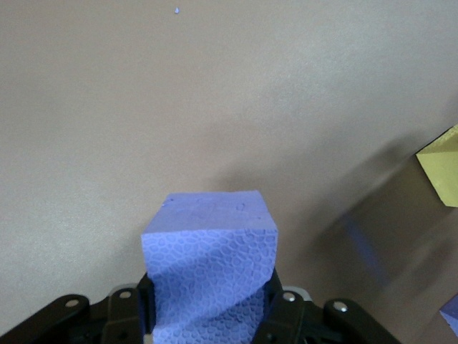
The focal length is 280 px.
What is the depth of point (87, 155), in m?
0.244
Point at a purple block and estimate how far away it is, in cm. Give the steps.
Location: (209, 243)
Edge pixels: (146, 267), (273, 267)
Size in the image = 273 − 146 = 127 px
Actual size ≈ 5.6 cm
Depth = focal length × actual size ÷ size in the image = 280 × 5.6 ÷ 127 = 12.3 cm
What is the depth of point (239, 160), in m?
0.260
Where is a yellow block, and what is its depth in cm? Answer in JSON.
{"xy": [438, 158], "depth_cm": 25.5}
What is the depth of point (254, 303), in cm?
12.6
